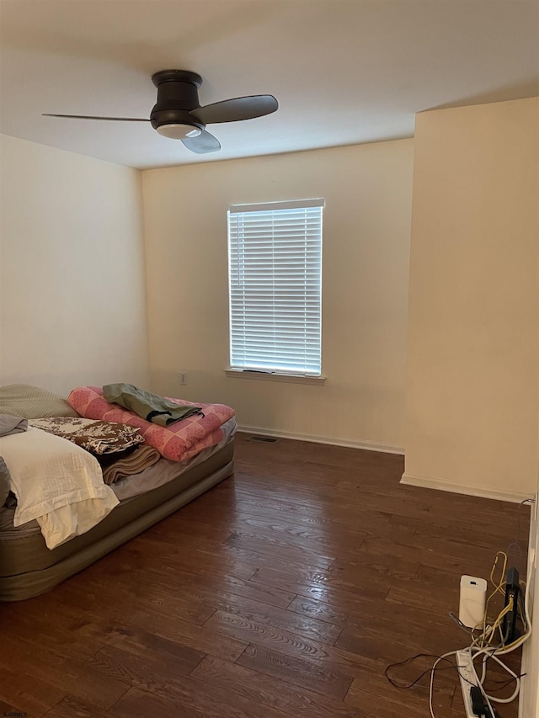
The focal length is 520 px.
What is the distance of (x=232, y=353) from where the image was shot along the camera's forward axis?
4809mm

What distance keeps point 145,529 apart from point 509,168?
300 cm

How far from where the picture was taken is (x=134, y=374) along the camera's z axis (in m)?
5.02

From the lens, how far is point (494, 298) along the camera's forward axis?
126 inches

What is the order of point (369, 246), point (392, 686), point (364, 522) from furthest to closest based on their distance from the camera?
1. point (369, 246)
2. point (364, 522)
3. point (392, 686)

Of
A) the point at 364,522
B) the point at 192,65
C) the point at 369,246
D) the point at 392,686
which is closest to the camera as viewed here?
the point at 392,686

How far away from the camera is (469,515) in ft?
10.2

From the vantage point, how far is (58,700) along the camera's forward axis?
1.78 metres

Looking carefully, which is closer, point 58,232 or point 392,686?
point 392,686

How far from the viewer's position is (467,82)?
2760mm

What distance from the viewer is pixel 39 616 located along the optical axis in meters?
2.20

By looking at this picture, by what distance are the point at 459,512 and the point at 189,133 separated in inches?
105

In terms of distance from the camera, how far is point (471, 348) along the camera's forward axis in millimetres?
3309

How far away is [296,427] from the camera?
458 centimetres

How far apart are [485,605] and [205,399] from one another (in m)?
3.30

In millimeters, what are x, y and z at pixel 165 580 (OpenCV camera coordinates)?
(-496, 1057, 2467)

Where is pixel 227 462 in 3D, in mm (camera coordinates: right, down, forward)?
(-295, 733, 3658)

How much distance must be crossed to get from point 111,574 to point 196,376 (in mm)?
2644

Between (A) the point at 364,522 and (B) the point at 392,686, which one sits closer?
(B) the point at 392,686

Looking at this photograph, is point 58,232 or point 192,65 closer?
point 192,65

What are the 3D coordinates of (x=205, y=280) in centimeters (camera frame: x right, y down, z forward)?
(-60, -73, 481)

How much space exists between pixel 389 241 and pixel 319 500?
2.03 metres

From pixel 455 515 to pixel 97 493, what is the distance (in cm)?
207
